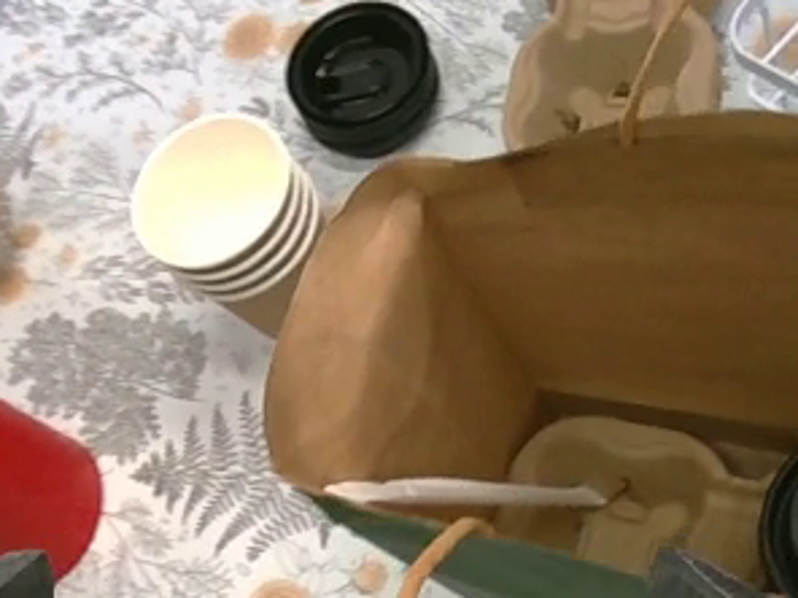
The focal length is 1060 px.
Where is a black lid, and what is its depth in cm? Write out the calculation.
Pixel: (365, 79)
Opposite edges: (295, 103), (433, 57)
Apparent size = sqrt((433 - 295)**2 + (103 - 57)**2) = 145 px
Real size ~ 8.8 cm
Depth = focal length * real size / apparent size = 1060 * 8.8 / 145 = 64.3 cm
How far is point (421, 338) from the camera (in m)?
0.363
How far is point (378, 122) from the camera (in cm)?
63.4
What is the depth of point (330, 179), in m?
0.671
